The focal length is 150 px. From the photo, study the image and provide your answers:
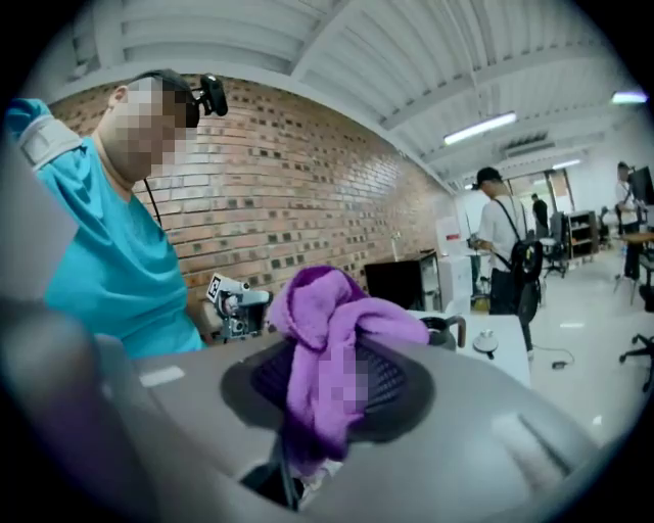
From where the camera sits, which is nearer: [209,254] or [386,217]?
[209,254]

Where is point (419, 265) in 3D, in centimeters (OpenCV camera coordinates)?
(49.1, 5.5, 76.2)

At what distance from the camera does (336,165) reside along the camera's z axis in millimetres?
1038

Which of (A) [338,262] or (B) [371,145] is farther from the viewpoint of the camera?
(B) [371,145]

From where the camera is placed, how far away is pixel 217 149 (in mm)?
569

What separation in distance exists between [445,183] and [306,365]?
5.461 meters

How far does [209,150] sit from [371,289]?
1273 millimetres

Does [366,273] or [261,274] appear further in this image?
[366,273]

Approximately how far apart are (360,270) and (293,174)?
76.1 centimetres

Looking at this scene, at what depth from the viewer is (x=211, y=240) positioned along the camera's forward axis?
1.825 feet

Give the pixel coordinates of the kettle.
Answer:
(450,330)

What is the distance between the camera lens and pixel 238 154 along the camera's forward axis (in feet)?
2.084

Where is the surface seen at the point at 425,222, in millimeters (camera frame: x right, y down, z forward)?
(1451, -491, 2061)

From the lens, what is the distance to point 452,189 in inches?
156.83

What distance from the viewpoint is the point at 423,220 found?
2.013 metres

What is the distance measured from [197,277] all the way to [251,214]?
14.44 inches

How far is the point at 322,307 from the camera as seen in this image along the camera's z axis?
0.098 metres

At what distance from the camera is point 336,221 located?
98.5cm

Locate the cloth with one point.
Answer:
[337,312]
